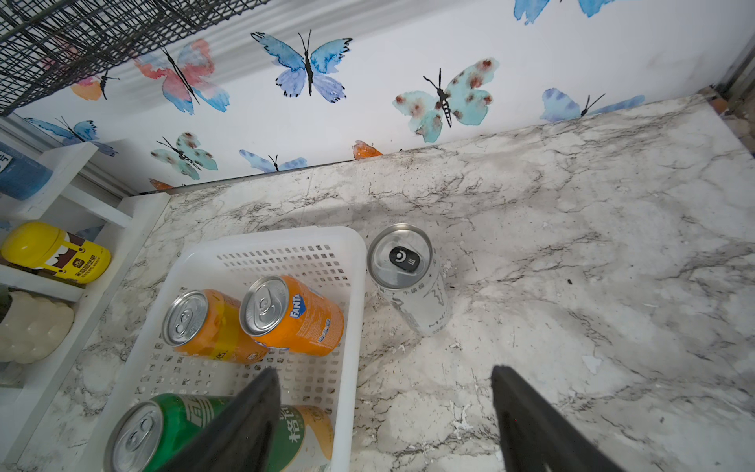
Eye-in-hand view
Operator: If the arm must grab whichever item is horizontally nearer the left edge of the image, which does it take, the silver can near (402, 256) or the bright green can near (158, 426)?
Robot: the bright green can
Operator: If the bright green can near (158, 426) is struck on the side facing away from the silver can near (402, 256), which way does it get knocked from the camera's view, left or right?
Robot: right
